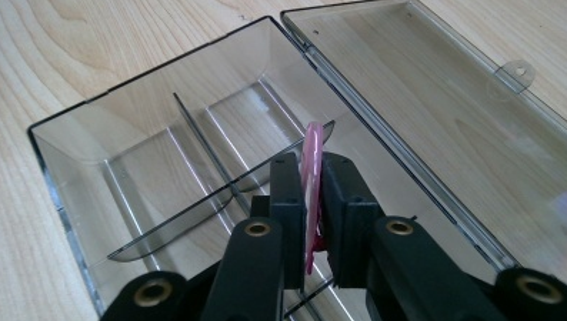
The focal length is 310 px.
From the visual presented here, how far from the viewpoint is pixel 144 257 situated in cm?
15.3

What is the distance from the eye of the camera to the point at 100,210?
0.532 feet

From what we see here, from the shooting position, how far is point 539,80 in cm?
20.3

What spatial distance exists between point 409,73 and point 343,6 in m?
0.071

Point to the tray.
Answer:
(79,163)

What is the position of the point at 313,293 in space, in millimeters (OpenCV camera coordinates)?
(14, 61, 143)

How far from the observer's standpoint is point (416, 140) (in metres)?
0.183

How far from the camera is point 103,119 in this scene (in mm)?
150

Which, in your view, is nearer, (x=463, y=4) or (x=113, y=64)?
(x=113, y=64)

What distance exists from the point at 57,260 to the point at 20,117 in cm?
9.4

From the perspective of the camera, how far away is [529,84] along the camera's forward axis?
19.3cm

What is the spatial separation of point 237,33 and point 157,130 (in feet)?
0.237

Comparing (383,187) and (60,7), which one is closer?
(383,187)

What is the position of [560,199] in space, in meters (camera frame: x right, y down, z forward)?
(0.152, 0.021, 0.170)

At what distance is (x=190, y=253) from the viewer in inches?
6.05

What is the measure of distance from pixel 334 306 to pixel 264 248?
9.8cm

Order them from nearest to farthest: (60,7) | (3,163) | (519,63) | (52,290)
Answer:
(52,290), (3,163), (519,63), (60,7)

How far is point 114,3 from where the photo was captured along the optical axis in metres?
0.224
